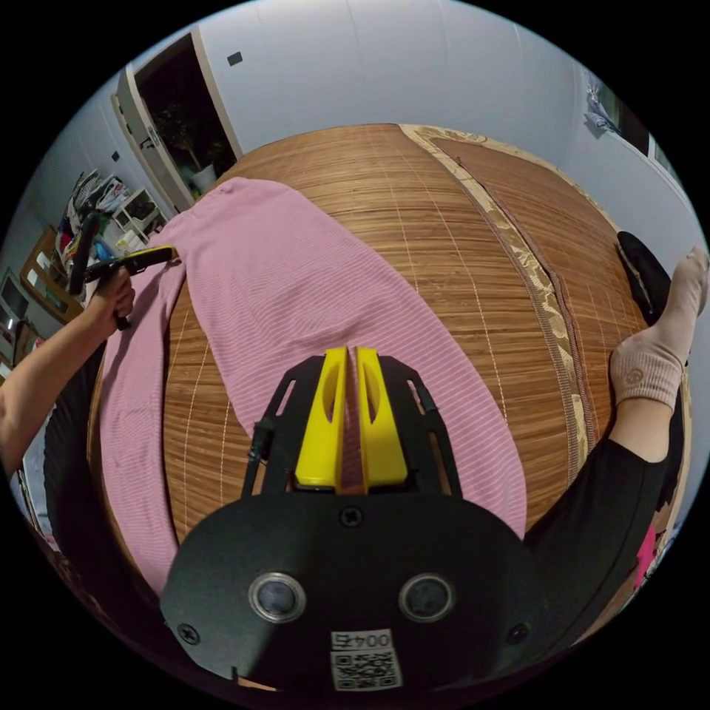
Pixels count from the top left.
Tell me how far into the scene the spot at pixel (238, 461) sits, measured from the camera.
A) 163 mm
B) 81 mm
A)
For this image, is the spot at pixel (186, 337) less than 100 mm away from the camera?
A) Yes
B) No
B)
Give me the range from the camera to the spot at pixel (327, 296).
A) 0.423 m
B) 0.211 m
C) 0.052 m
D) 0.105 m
B)
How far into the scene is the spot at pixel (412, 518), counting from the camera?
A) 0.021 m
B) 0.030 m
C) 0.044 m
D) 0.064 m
C)
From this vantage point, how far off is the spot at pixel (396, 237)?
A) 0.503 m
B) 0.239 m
B)
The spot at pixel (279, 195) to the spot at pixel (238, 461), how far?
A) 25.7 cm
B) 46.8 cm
B)
